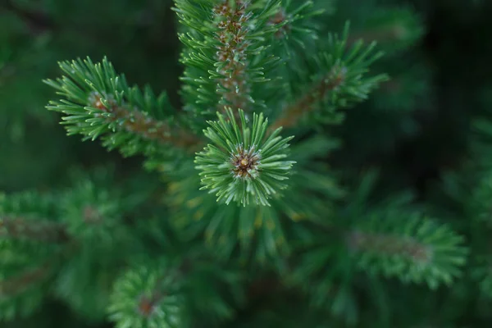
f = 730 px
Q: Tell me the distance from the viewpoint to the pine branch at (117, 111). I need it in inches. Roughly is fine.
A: Looks like 20 inches.
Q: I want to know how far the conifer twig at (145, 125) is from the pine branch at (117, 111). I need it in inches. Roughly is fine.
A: approx 1 inch
